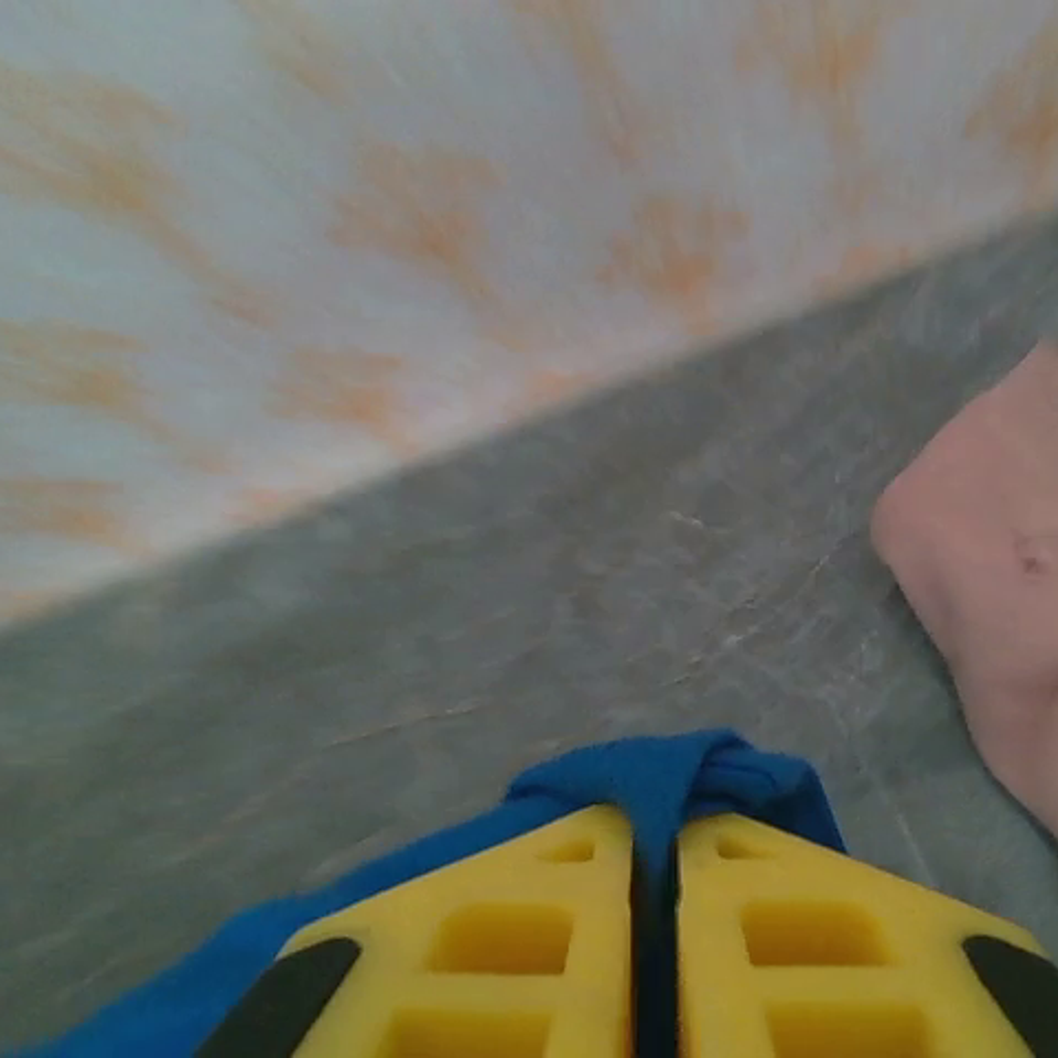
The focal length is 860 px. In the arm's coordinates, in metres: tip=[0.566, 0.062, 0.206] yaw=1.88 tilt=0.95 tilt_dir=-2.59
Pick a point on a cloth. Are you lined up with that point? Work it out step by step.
Cloth: pixel (664, 783)
Where the gripper would land if lowered vertically: (858, 908)
Error right in the image: about 0.003 m
Error up in the image: about 0.005 m
Image right, in the arm's axes = (cos(yaw), sin(yaw)) = (cos(1.88), sin(1.88)) = (-0.304, 0.953)
Image up, in the arm's axes = (-sin(yaw), cos(yaw)) = (-0.953, -0.304)
Move = error right * image right + error up * image up = 0.003 * (-0.304, 0.953) + 0.005 * (-0.953, -0.304) = (-0.006, 0.001) m
Goal = tip + move = (0.566, 0.062) + (-0.006, 0.001) = (0.560, 0.063) m
Distance to move = sqrt((-0.006)^2 + 0.001^2) = 0.006 m
Lined up (within 0.02 m)? 0.006 < 0.02, so yes
